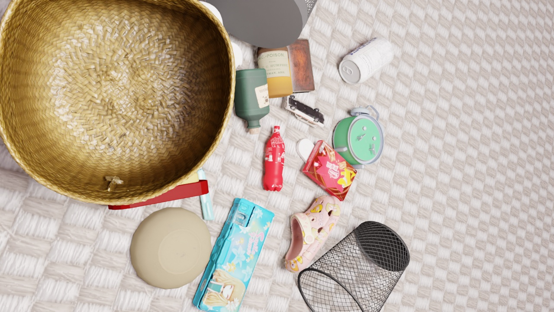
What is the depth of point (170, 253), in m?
0.705
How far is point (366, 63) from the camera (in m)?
0.954
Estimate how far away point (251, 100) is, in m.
0.786
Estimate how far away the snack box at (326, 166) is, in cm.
93.7
